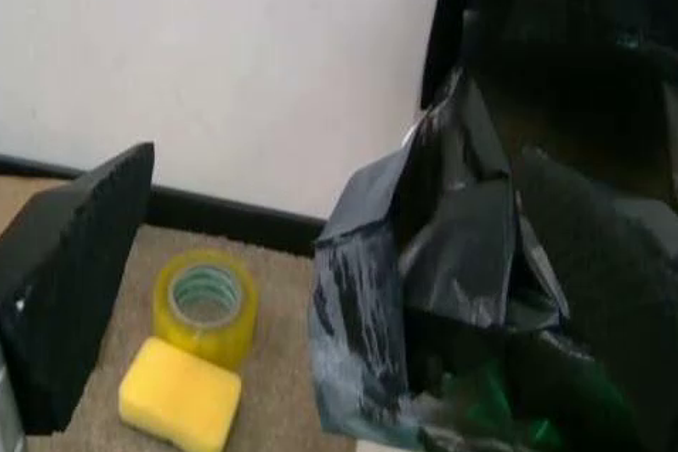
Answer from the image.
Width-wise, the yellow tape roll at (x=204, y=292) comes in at 4.8 inches.
